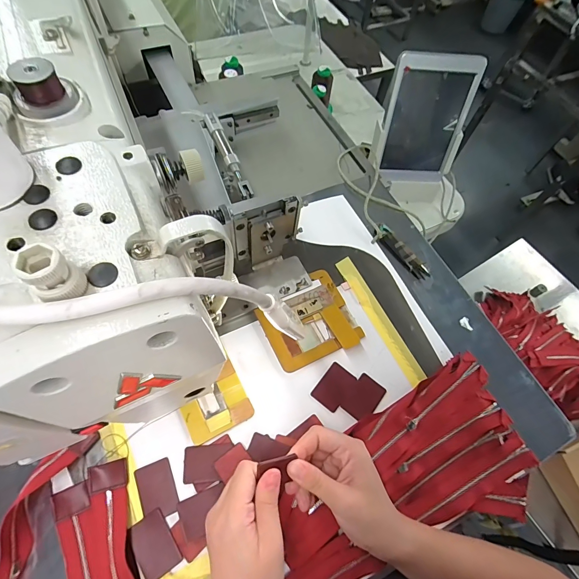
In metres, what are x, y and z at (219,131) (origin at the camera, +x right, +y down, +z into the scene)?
(-0.090, -0.203, 0.435)

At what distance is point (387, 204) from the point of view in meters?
0.538

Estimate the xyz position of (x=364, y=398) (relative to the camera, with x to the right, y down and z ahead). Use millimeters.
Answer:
(89, 130, 393)

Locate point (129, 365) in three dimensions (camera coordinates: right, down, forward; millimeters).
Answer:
(-80, 38, 166)

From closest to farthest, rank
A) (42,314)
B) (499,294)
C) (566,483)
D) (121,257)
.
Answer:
1. (42,314)
2. (121,257)
3. (566,483)
4. (499,294)

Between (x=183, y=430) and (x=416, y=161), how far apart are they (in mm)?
628

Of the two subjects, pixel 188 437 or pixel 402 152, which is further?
pixel 402 152

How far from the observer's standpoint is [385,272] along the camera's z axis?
47.8cm

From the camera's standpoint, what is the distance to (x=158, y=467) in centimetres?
34.2

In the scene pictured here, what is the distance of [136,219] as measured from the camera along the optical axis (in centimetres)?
16.9

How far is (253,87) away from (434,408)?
650 mm

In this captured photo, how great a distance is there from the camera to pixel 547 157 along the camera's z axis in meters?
2.009

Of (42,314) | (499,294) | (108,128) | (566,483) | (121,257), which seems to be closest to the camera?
(42,314)

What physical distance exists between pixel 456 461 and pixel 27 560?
439 mm

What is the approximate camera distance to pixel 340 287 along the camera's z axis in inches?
18.06

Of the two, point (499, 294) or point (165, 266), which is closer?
point (165, 266)

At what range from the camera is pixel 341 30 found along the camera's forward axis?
156.7 centimetres

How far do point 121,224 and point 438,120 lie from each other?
644 millimetres

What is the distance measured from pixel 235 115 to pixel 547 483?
0.848 meters

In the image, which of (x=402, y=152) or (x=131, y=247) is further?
(x=402, y=152)

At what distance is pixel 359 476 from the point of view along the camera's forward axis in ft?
0.921

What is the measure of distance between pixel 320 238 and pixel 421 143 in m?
0.326

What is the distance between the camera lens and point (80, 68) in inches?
9.04
